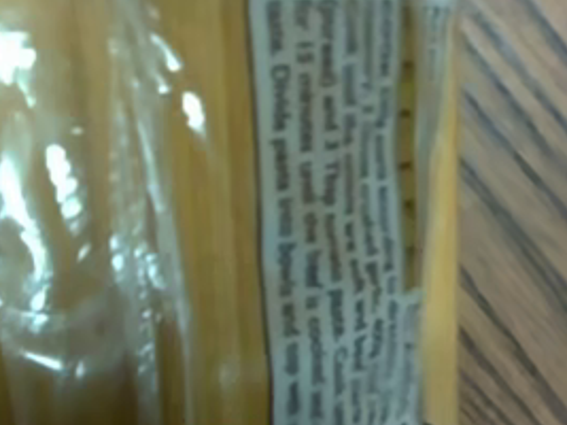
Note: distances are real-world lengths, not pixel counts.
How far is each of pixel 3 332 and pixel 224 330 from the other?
0.064ft

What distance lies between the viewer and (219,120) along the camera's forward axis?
60 mm

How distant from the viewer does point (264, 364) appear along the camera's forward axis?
0.063 meters

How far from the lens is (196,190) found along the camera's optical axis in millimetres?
60

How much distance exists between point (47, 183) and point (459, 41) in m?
0.064

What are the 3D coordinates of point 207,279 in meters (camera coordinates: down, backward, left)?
(0.006, -0.061, 0.007)

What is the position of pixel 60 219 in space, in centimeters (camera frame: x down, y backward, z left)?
(0.1, -5.8, 1.9)

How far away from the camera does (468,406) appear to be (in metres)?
0.110

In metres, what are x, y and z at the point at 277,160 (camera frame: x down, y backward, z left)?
(-0.005, -0.062, 0.001)

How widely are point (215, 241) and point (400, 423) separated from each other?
1.10 inches

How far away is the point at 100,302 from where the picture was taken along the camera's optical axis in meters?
0.060

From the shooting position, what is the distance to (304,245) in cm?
6.4

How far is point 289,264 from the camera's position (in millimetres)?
63

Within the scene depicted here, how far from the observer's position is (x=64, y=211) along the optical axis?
5.8cm

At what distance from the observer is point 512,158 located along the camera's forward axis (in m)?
0.103

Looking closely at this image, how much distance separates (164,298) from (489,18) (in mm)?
64

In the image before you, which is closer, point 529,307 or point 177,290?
point 177,290

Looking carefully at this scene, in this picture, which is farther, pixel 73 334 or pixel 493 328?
pixel 493 328

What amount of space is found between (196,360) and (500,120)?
0.061m

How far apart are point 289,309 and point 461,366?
5.4cm

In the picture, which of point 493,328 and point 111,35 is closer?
point 111,35
